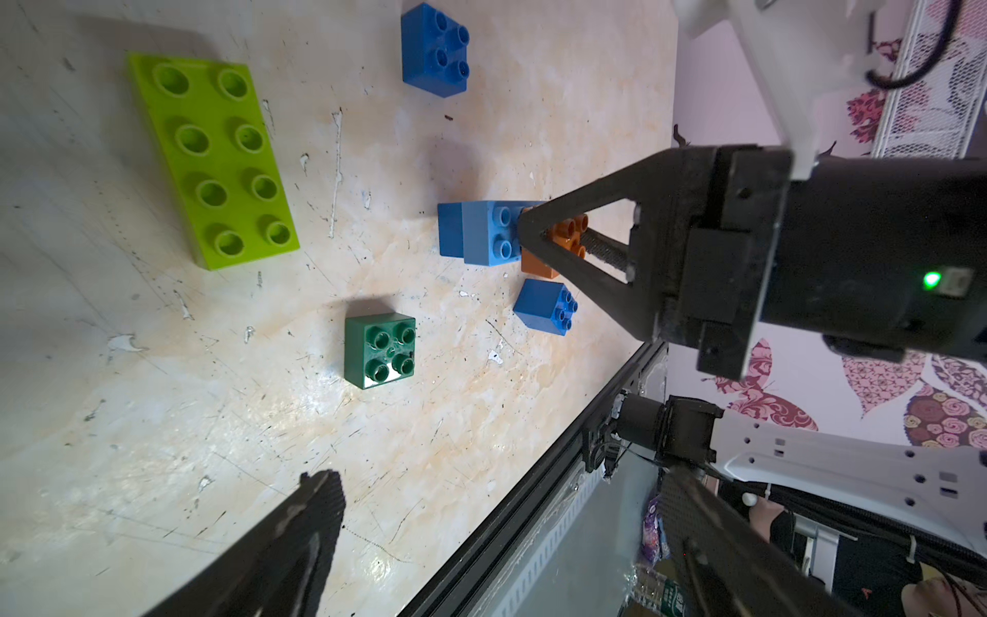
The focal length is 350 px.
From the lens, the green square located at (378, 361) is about 0.18 m away.
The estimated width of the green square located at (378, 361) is 0.04 m.
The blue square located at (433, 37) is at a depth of 0.18 m.
